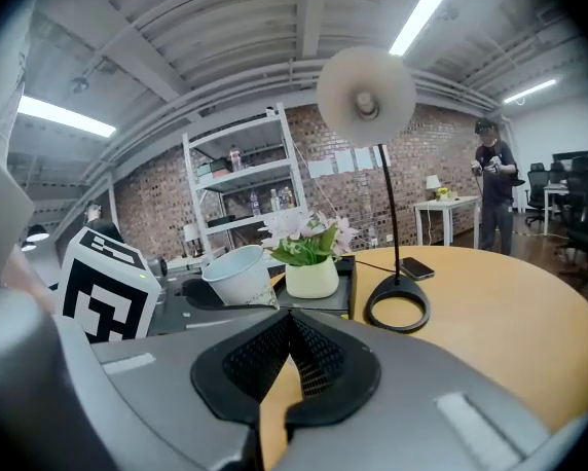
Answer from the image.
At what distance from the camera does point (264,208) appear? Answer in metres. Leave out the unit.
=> 1.85
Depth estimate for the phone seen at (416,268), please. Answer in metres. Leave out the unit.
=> 0.40
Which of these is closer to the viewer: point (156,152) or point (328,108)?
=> point (328,108)
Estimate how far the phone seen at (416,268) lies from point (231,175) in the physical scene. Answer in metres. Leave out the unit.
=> 1.35
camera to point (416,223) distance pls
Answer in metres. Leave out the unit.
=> 1.87
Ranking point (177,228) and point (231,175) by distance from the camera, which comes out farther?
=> point (177,228)
